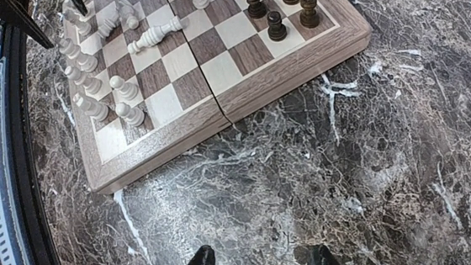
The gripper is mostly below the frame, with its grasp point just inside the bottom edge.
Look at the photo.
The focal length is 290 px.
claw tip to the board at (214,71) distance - 173 mm
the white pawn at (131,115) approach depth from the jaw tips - 138 mm
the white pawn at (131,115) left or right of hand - left
